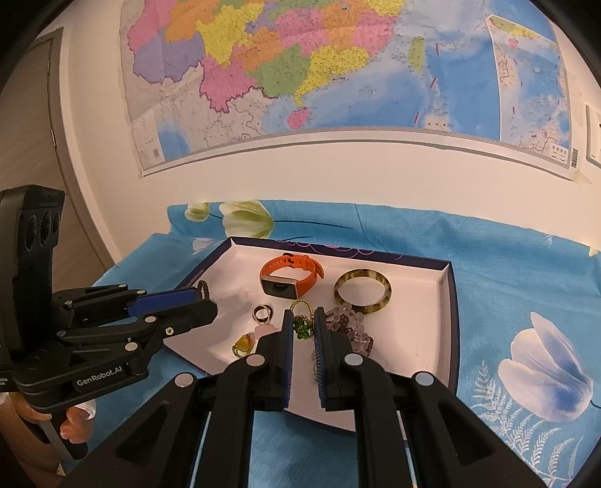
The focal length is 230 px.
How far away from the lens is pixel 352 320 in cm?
20.6

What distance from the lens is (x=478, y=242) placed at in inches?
9.61

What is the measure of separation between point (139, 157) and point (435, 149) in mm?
675

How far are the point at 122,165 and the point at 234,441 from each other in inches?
32.66

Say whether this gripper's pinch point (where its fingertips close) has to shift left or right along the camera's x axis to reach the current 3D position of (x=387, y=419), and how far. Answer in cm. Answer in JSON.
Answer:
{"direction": "right", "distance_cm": 2.3}

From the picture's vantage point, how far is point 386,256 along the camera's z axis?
0.24 meters

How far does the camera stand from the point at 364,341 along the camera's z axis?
0.579 feet

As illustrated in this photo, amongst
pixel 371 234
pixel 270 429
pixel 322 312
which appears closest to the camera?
pixel 322 312

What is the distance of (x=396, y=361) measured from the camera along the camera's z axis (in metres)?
0.17

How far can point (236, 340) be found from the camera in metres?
0.22

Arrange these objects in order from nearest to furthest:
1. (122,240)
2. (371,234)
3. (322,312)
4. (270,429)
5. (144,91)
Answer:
(322,312), (270,429), (371,234), (144,91), (122,240)

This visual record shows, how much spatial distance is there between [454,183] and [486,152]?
0.216 feet

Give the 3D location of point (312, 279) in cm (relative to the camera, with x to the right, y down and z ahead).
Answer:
(1.2, 2.2, 25.3)

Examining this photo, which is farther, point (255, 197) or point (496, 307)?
point (255, 197)

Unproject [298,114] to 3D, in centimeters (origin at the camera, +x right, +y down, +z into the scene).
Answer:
(-0.4, -20.4, 27.7)

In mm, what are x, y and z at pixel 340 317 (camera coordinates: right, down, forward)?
(36, 54, 206)

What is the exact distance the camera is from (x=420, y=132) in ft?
0.74

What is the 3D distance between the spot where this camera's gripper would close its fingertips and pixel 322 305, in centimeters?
10.9

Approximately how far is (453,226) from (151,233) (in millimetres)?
824

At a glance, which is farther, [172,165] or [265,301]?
[172,165]

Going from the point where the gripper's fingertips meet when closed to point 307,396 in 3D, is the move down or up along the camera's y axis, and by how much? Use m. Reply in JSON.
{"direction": "down", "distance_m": 0.072}

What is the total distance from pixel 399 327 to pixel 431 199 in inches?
7.19

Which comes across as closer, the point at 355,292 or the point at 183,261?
the point at 355,292

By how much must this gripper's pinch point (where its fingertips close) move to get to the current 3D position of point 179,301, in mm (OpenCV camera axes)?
(-90, -6, 20)

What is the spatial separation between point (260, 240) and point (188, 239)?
19.7 cm

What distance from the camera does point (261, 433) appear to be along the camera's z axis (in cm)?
13.9

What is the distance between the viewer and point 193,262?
0.34 meters
